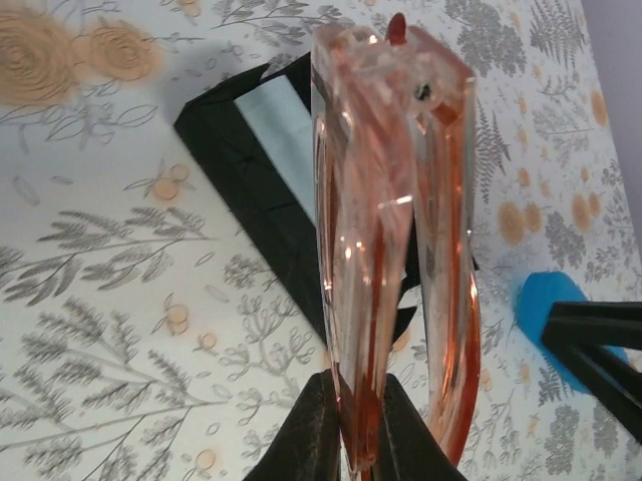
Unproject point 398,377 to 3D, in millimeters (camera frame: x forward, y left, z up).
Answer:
(283, -51, -90)

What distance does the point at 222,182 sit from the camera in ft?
0.735

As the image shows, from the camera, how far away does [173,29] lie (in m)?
0.228

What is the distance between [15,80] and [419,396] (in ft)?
0.918

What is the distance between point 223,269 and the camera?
0.225m

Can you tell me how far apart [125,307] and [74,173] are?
62mm

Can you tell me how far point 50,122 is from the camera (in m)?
0.190

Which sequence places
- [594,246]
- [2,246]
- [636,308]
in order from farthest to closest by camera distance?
[594,246] > [636,308] > [2,246]

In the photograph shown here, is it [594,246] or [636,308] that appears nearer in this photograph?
[636,308]

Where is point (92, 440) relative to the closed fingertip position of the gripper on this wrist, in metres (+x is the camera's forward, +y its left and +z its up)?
(0.088, 0.101, -0.048)

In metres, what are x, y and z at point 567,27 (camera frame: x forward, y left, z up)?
(0.518, -0.307, 0.265)

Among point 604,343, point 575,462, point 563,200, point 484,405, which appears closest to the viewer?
point 604,343

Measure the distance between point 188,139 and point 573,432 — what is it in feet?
1.390

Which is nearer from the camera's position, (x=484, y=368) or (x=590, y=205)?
(x=484, y=368)

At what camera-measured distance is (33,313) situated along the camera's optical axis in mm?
178

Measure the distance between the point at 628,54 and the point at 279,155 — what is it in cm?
57.8

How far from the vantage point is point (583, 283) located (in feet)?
1.476

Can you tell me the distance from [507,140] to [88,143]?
1.144 ft

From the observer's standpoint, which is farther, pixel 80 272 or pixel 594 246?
pixel 594 246

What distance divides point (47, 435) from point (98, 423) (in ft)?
0.058

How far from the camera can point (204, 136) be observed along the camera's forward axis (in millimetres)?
213

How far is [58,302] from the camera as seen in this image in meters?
0.183

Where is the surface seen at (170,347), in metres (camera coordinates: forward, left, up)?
(0.205, 0.070, -0.050)

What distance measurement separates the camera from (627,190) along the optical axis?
58.4 cm

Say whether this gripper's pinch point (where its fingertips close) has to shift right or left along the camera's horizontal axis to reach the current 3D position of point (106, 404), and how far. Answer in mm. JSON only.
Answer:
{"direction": "left", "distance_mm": 97}

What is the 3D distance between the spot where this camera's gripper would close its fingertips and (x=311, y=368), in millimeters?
157

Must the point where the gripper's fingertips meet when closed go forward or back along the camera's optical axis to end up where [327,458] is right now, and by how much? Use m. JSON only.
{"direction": "back", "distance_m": 0.030}
